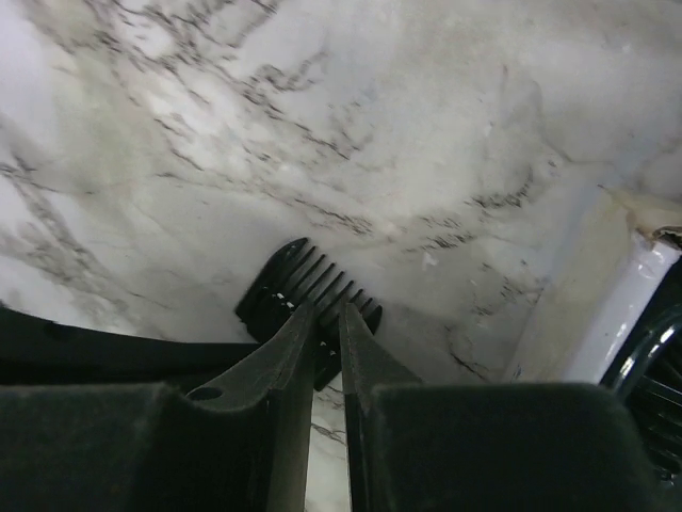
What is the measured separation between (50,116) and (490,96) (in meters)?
0.199

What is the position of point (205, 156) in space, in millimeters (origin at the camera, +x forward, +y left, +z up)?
(169, 56, 41)

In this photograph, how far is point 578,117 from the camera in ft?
0.379

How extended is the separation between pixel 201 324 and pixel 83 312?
8.5cm

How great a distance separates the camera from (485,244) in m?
0.135

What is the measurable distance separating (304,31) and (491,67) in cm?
6.3

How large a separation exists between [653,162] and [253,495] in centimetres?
12.5

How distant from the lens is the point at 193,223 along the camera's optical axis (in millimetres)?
181

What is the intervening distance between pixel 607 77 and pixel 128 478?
0.440ft

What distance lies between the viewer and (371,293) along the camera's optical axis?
157mm

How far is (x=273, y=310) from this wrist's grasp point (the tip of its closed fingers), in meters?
0.033

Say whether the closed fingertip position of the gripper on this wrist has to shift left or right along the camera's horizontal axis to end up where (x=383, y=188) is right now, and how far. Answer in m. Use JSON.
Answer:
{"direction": "right", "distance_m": 0.020}

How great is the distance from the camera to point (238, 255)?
177 millimetres

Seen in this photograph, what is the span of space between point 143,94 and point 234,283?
0.087 m

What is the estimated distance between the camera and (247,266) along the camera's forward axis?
0.578ft

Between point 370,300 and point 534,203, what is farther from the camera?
point 370,300

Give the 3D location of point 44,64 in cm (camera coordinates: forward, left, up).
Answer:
(19.0, 13.7, 8.9)

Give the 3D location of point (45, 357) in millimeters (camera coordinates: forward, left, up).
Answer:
(118, 85, -28)

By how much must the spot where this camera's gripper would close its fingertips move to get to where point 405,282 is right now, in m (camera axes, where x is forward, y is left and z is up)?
(0.001, -0.028, 0.011)

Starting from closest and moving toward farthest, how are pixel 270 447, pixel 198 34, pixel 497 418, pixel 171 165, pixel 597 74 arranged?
1. pixel 497 418
2. pixel 270 447
3. pixel 597 74
4. pixel 198 34
5. pixel 171 165

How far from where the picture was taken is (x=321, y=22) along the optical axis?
0.446 feet

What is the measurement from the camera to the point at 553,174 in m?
0.122

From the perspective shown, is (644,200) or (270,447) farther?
(644,200)

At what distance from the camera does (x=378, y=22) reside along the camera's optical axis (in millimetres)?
129

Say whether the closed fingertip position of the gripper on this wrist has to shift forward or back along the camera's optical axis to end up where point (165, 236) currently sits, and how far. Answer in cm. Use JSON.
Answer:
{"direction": "forward", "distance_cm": 4.1}

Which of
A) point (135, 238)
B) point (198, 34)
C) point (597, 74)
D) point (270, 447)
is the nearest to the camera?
point (270, 447)
